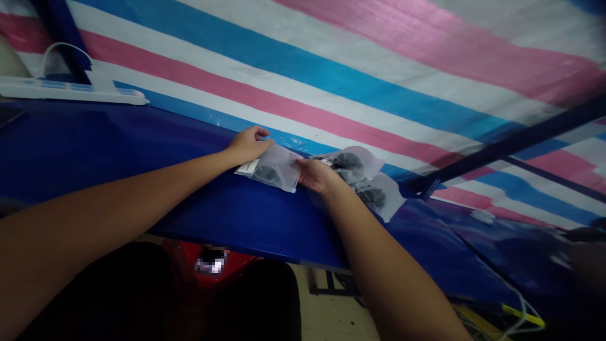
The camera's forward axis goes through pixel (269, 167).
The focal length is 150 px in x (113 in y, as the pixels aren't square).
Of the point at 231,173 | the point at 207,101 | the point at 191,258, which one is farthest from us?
the point at 207,101

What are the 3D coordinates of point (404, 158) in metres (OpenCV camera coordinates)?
(0.465, -0.039, 0.510)

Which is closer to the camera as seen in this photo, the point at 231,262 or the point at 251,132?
the point at 251,132

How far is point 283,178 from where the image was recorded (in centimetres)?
29.6

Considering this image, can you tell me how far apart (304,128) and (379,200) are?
33.8 cm

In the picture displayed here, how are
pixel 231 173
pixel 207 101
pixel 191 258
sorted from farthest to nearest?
pixel 207 101 > pixel 191 258 > pixel 231 173

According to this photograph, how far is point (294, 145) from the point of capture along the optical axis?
1.730 ft

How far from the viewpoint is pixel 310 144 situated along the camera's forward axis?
52.5 cm

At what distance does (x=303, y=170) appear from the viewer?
1.127 feet

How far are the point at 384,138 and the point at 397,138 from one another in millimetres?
34

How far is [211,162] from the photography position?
251 mm

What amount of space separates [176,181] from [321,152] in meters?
0.465

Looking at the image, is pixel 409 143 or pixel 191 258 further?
pixel 409 143

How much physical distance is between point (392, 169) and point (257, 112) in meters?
0.538

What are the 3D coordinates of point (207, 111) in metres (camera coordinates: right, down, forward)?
(-0.199, -0.240, 0.478)

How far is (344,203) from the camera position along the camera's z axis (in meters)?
0.258

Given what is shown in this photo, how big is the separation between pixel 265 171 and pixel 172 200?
16.0cm

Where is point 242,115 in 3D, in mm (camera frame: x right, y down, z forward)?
(-87, -221, 481)

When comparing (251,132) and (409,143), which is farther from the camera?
(409,143)

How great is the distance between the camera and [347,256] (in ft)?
0.755

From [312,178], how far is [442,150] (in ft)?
1.586

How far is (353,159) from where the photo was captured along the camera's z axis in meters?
0.374

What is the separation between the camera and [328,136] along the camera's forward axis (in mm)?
493
